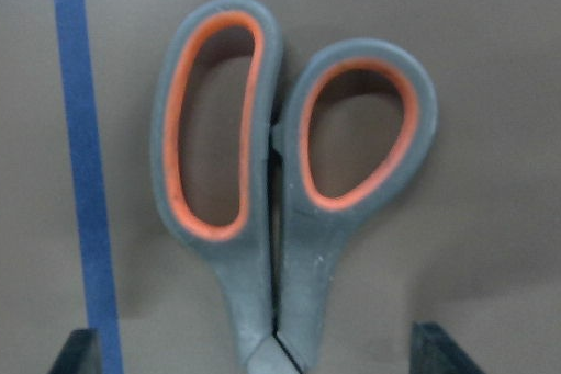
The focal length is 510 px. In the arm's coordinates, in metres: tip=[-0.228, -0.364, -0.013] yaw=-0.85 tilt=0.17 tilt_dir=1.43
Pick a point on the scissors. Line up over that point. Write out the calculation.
Scissors: at (258, 269)
Going straight down, the gripper lands at: (252, 338)
Gap right in the image ≈ 0.004 m
Gap up in the image ≈ 0.026 m
Image right, in the arm's axes = (cos(yaw), sin(yaw)) = (cos(-0.85), sin(-0.85)) = (0.660, -0.751)
Image up, in the arm's axes = (-sin(yaw), cos(yaw)) = (0.751, 0.660)
Move = gap right · image right + gap up · image up = 0.004 · (0.660, -0.751) + 0.026 · (0.751, 0.660) = (0.022, 0.014) m
Target = tip + move = (-0.228, -0.364) + (0.022, 0.014) = (-0.206, -0.350) m
Length of the move = √(0.022² + 0.014²) = 0.026 m
Lined up already (within 0.02 m)? 0.026 ≥ 0.02, so no
